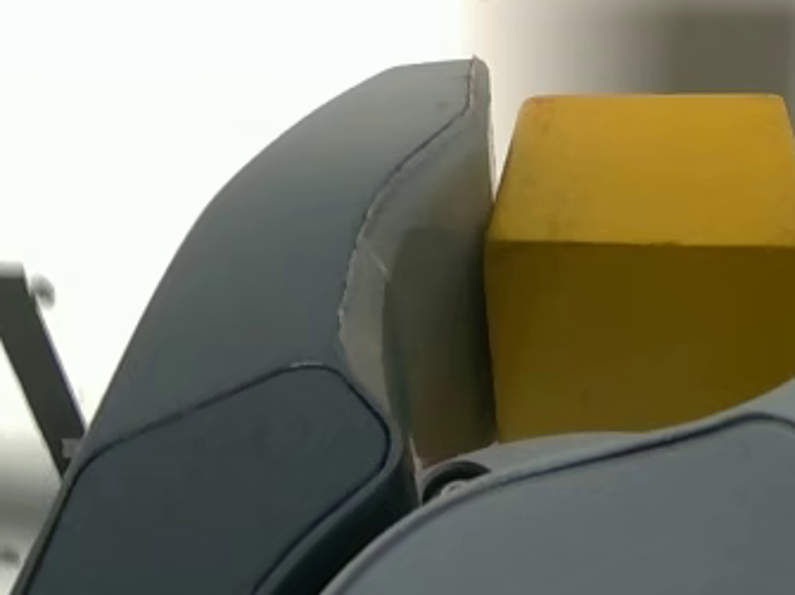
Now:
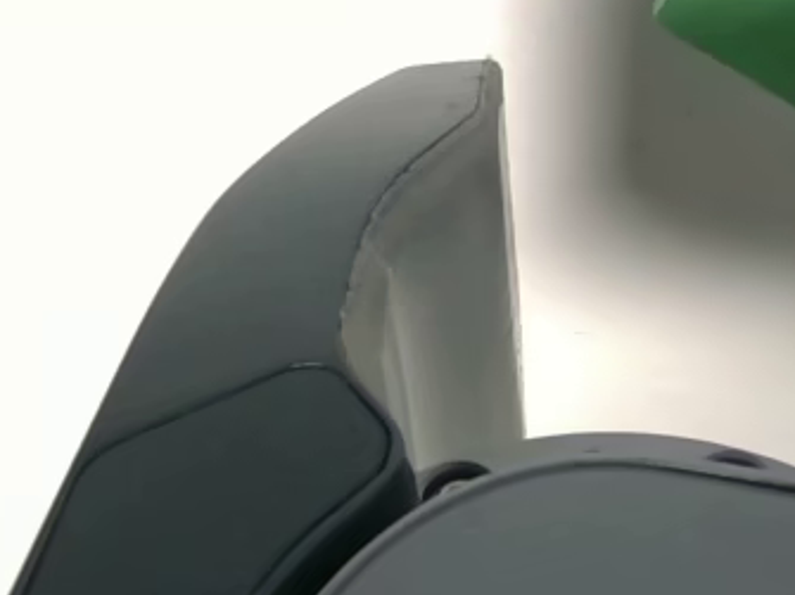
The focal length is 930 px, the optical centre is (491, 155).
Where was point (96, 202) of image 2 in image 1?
out of view
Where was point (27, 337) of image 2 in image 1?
out of view
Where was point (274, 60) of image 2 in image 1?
out of view
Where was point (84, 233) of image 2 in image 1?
out of view
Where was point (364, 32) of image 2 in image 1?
out of view
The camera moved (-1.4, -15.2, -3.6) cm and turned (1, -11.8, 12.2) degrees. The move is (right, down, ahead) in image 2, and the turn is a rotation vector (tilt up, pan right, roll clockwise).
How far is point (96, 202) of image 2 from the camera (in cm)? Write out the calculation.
Match in image 1: out of view, so can't triangulate
Depth ≈ 24.8 cm
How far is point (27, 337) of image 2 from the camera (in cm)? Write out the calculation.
Match in image 1: out of view, so can't triangulate
Depth ≈ 28.3 cm
